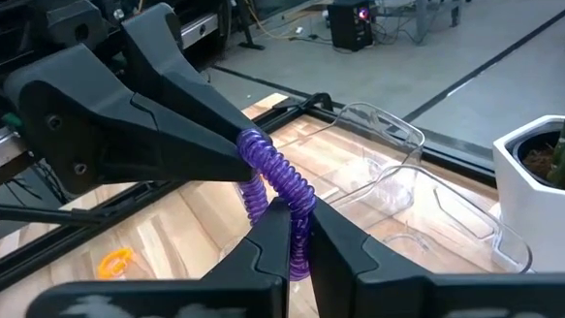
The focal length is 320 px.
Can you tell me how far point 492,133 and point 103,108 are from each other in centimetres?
220.4

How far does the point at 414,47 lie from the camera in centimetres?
324.0

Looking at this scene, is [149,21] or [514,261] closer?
[149,21]

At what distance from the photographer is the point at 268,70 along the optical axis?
385.8 centimetres

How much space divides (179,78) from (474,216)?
43.3 cm

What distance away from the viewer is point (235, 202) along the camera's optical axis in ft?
1.865

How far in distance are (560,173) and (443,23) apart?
3.877 metres

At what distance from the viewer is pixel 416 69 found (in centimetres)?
282.8

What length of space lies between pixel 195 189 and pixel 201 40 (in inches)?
18.54

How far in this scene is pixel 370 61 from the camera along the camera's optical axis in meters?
3.245

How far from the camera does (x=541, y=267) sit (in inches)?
12.13

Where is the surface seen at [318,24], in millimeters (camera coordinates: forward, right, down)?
(4741, 535, -2014)

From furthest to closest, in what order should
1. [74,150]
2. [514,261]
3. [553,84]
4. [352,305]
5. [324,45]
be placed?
1. [324,45]
2. [553,84]
3. [514,261]
4. [74,150]
5. [352,305]

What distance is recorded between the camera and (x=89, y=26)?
13.2 cm

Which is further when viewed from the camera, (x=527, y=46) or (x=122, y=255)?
(x=527, y=46)

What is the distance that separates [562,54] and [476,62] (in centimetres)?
53.7

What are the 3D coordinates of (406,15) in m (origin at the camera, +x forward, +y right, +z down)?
(3.474, 1.356, -1.565)

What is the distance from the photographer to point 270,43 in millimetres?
4857

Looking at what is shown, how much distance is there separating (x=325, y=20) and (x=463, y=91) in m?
3.006

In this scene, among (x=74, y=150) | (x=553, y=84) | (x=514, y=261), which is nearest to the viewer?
(x=74, y=150)

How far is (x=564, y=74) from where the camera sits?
7.153 ft

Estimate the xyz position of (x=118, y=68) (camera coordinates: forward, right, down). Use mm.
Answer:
(138, -74, -41)

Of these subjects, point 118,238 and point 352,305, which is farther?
point 118,238
